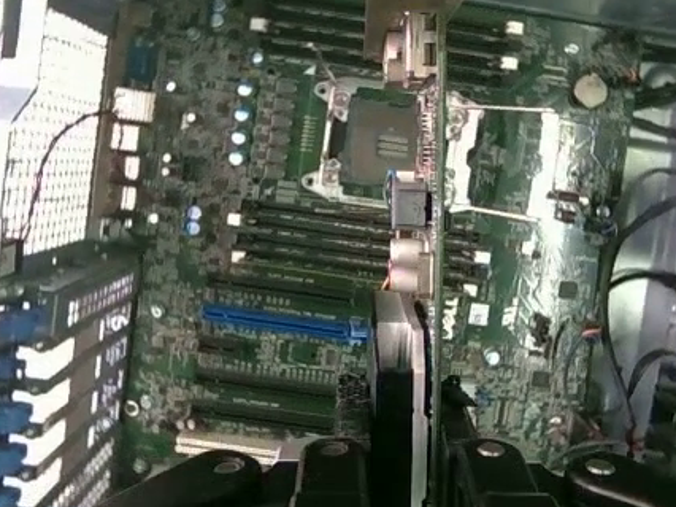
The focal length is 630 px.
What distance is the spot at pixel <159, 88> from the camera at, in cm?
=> Roughly 37.5 cm.
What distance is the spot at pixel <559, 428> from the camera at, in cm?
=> Roughly 39.5 cm.
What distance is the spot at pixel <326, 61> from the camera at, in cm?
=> Roughly 36.9 cm.
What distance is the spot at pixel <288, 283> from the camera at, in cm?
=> Roughly 38.7 cm.
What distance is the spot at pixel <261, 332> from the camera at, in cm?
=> Roughly 39.4 cm.
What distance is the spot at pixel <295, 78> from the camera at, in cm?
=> Roughly 37.2 cm.
